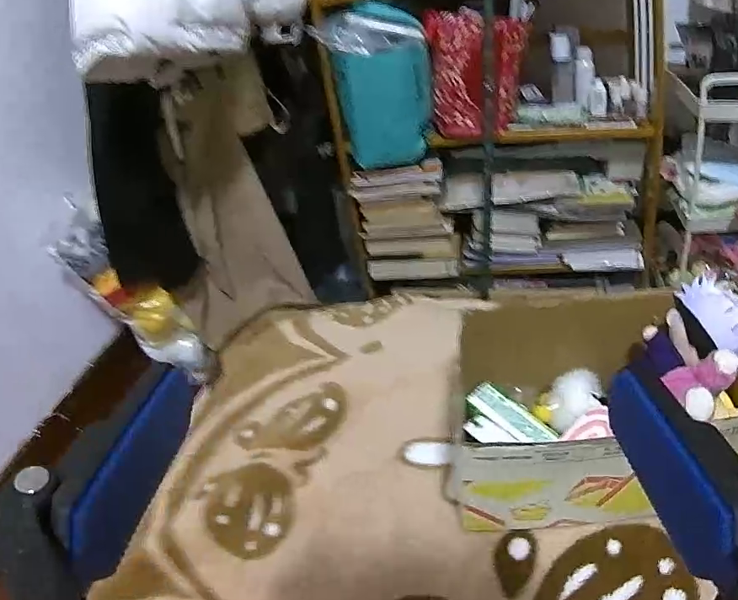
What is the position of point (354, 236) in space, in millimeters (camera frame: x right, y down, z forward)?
(-34, -145, 1187)

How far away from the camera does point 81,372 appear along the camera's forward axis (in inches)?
44.70

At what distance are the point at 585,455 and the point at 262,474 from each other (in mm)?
276

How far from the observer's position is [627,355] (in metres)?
0.409

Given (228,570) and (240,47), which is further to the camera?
(240,47)

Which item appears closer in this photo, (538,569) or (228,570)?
(538,569)

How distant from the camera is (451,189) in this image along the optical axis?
3.600ft

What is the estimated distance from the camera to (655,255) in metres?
1.097

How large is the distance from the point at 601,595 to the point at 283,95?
1114 millimetres

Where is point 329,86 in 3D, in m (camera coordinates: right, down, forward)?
(-0.082, -0.420, 0.968)

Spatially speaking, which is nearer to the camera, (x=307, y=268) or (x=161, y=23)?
(x=161, y=23)

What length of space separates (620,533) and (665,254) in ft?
3.086

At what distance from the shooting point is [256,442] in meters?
0.483

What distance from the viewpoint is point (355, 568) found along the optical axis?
1.162ft

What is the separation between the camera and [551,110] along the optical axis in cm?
97.8

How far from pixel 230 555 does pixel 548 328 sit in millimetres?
325

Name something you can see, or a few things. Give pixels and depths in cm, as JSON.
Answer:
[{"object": "white-haired doll", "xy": [716, 316], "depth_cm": 33.4}, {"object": "white fluffy toy", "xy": [573, 392], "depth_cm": 39.4}, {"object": "tan patterned blanket", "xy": [324, 598], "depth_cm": 33.8}, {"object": "green packet", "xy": [505, 413], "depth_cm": 36.7}, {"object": "cardboard box", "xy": [543, 480], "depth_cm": 30.8}, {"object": "pink plush", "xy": [703, 388], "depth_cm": 27.5}]

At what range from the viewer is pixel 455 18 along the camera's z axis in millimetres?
863
